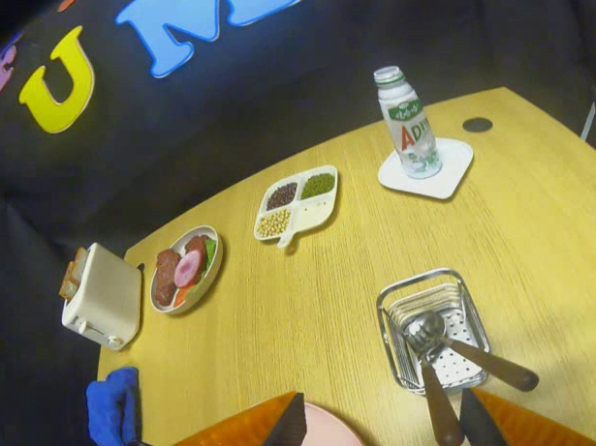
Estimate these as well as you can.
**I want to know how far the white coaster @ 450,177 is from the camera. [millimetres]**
It's about 424 millimetres away.

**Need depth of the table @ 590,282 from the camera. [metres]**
It's 0.213 metres away.

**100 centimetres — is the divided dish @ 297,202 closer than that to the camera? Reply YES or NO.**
YES

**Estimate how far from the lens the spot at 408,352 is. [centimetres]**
It's 25.2 centimetres away.

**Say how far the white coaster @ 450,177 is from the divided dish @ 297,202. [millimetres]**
About 253 millimetres apart.

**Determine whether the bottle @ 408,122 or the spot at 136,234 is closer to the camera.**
That's the bottle @ 408,122.

